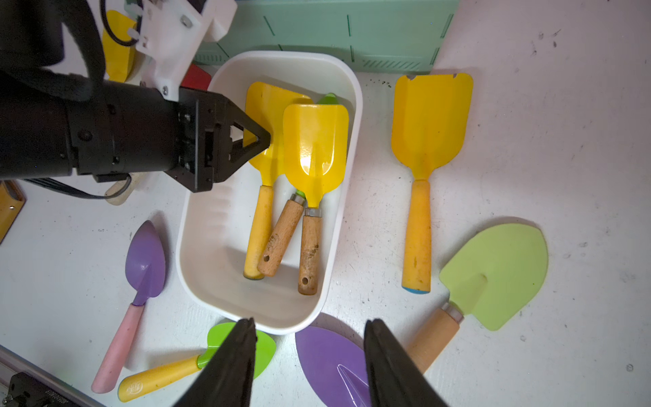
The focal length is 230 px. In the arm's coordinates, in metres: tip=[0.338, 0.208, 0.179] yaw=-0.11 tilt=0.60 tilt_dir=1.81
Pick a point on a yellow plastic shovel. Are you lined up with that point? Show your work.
Yellow plastic shovel: pixel (432, 98)
Spot straight below the gripper: (350, 266)
Gap right in the image ≈ 0.088 m
Gap up in the image ≈ 0.168 m
Image right, in the arm's axes = (cos(yaw), sin(yaw)) = (cos(-0.11), sin(-0.11)) = (0.994, -0.110)
Image up, in the arm's axes = (-sin(yaw), cos(yaw)) = (0.110, 0.994)
Move = gap right * image right + gap up * image up = 0.088 * (0.994, -0.110) + 0.168 * (0.110, 0.994) = (0.106, 0.157) m
New position = tip + move = (0.338, 0.208) + (0.106, 0.157) = (0.444, 0.365) m
Distance to move = sqrt(0.106^2 + 0.157^2) = 0.189 m
Lined up (within 0.02 m)? 0.189 >= 0.02, so no
